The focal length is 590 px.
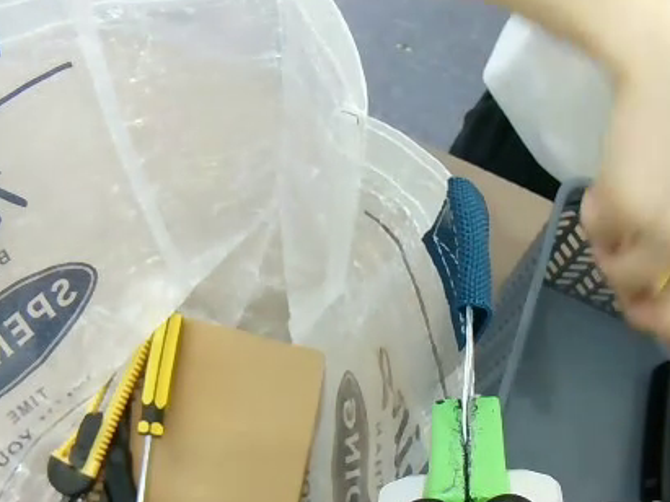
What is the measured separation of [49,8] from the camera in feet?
0.665

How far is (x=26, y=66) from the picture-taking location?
0.216 m

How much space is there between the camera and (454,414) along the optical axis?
0.436 feet

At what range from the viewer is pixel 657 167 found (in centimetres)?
21.4

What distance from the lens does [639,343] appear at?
19.16 inches

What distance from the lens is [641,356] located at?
0.481 metres

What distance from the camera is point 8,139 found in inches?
9.21
